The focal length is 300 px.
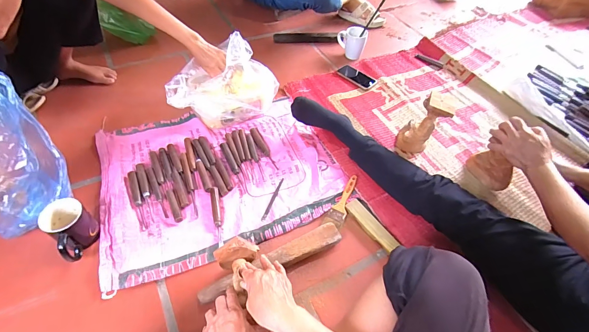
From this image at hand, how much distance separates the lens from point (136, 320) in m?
0.606

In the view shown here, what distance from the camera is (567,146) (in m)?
0.963

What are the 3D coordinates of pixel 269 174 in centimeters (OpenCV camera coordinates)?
(-7.1, 2.4, 83.7)

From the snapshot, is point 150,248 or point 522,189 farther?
point 522,189

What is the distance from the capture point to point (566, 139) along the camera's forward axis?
3.181ft

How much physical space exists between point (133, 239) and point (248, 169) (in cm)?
32.6

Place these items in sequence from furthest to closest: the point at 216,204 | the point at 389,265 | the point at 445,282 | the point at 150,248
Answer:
the point at 216,204 > the point at 150,248 > the point at 389,265 > the point at 445,282

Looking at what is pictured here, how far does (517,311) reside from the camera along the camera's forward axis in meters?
0.628

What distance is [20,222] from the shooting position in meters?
0.652

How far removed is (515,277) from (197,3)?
1626 millimetres

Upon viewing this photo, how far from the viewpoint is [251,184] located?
0.816m

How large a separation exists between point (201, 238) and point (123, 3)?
65.7cm

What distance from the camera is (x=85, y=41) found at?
0.950 m

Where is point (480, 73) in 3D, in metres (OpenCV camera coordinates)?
(0.739, -0.368, 1.198)

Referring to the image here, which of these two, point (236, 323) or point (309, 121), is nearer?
point (236, 323)

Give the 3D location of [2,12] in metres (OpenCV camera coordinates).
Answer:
(-0.550, -0.289, 0.569)

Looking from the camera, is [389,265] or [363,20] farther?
[363,20]

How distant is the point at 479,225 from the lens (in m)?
0.642

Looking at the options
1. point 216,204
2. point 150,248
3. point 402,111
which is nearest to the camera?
point 150,248

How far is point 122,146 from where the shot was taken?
0.871 meters

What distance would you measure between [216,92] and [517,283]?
0.847 meters

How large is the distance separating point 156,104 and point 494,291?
1100 mm

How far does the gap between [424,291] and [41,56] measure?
117.4cm
